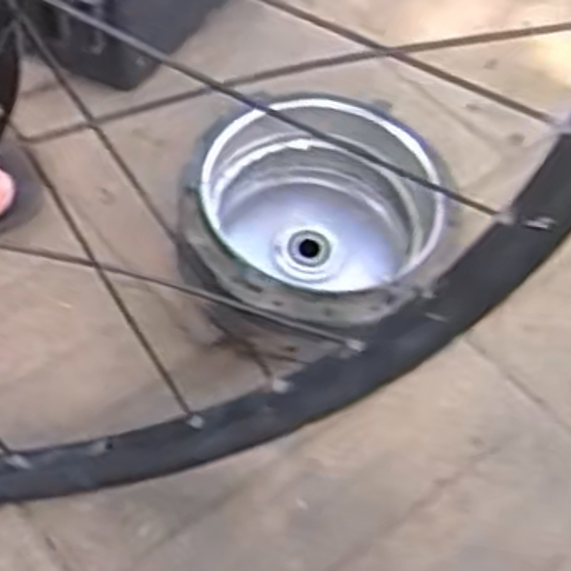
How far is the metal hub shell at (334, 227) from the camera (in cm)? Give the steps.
Edges: (176, 224), (458, 224)
Real size: about 15.7 cm
Size in the image = 458 - 176 = 282 px
Focal length: about 1040 px
Distance from the camera = focal length * real size / size in the image = 1040 * 15.7 / 282 = 57.9 cm
